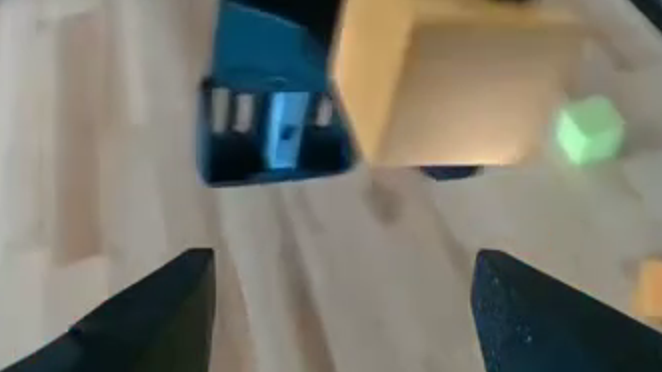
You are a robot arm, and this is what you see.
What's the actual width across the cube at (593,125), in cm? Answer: 4.3cm wide.
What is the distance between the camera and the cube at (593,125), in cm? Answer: The camera is 42.3cm from the cube at (593,125).
